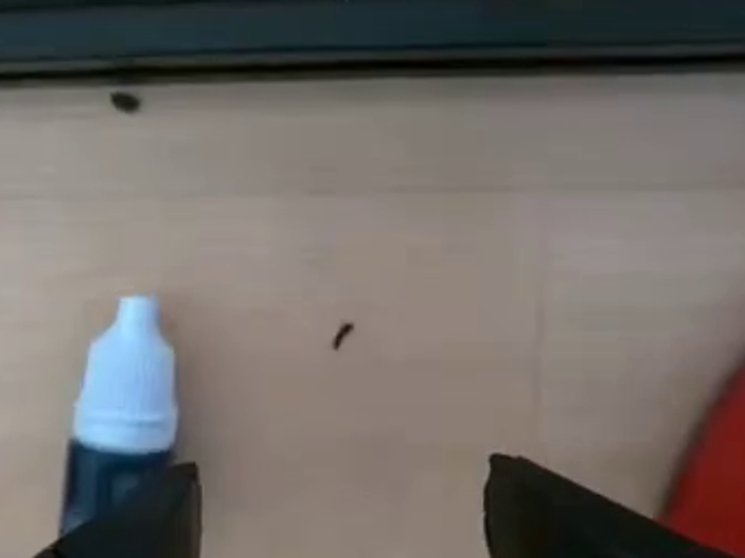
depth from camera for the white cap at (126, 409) 11.9 centimetres
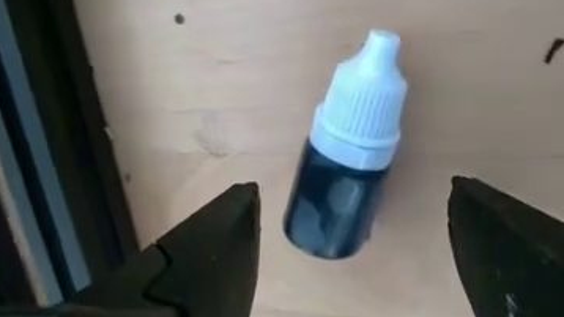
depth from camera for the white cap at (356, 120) 9.9 centimetres
